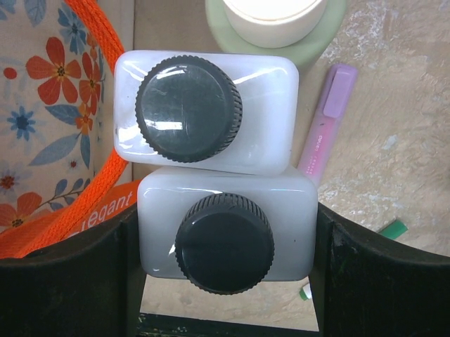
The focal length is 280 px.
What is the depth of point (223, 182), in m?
0.106
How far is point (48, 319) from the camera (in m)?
0.063
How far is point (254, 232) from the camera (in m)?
0.088
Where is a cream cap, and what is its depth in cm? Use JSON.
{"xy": [275, 21], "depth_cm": 10.2}
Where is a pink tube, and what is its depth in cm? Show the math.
Position in the image: (327, 119)
Edges: (313, 119), (338, 128)
Span in pixels = √((338 − 313)² + (128 − 119)²) = 27 px
Real span ≈ 2.3 cm
Distance from the camera = focal length × real span ÷ span in pixels = 280 × 2.3 ÷ 27 = 23.9 cm
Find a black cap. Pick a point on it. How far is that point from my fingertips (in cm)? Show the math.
Where the fingertips would meet: at (227, 201), depth ≈ 15.0 cm
Black cap: at (225, 242), depth ≈ 8.9 cm
Forward = object depth − fingertip depth = 8.9 − 15.0 = -6.1 cm
Right of the fingertips ≈ 0.0 cm
Down from the fingertips ≈ 0.7 cm
Straight-line distance = √(forward² + right² + down²) = √((-6.1)² + 0.0² + 0.7²) = 6.1 cm
